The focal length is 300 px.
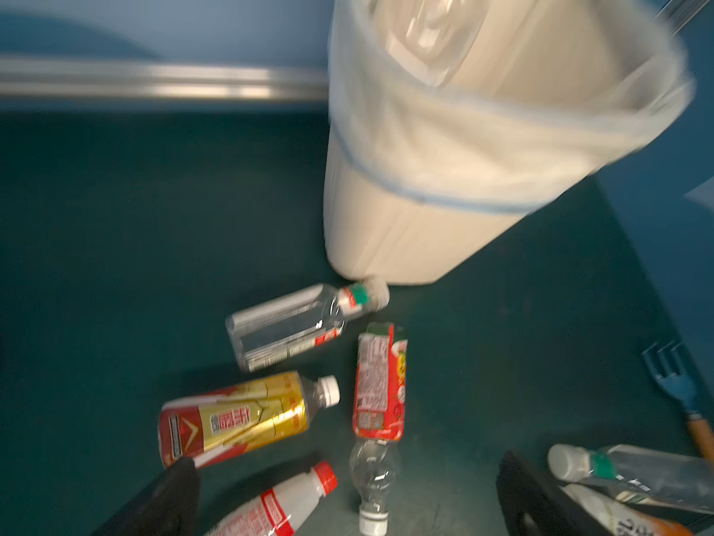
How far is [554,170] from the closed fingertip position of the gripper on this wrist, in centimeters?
22.1

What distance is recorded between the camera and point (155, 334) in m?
0.35

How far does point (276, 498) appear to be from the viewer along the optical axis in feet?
0.93

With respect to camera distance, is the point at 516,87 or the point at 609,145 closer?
the point at 609,145

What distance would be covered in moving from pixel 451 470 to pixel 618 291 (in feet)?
1.44

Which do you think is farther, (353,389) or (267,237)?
(267,237)

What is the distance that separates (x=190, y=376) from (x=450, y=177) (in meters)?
0.34

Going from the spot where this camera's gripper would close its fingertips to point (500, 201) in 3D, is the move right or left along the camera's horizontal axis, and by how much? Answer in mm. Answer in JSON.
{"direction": "right", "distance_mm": 115}

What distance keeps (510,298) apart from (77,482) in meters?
0.59

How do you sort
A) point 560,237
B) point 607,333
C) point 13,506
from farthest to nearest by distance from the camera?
1. point 560,237
2. point 607,333
3. point 13,506

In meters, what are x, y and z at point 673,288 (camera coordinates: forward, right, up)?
(0.576, 0.583, -0.036)

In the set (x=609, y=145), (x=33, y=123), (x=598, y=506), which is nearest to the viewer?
(x=609, y=145)

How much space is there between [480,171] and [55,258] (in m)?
0.47

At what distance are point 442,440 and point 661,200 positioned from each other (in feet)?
1.97

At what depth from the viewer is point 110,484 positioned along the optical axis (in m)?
0.28

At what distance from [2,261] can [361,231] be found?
42.3 centimetres

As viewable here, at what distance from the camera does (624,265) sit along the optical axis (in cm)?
58.0

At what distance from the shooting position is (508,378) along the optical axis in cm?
43.7

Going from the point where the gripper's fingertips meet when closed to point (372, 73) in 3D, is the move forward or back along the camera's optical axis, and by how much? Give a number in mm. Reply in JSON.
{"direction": "forward", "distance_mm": 96}

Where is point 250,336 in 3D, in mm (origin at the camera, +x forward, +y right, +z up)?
(324, -119, -72)

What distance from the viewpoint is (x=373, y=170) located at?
23.7cm

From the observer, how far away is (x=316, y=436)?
1.140ft

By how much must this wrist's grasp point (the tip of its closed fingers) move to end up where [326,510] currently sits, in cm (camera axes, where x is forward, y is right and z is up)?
(23.2, -3.0, -20.0)

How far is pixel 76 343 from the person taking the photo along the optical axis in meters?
0.32

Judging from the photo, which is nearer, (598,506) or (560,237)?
(598,506)

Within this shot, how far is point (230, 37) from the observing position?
1.361 ft

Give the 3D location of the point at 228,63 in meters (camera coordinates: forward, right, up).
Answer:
(0.425, -0.179, 0.261)
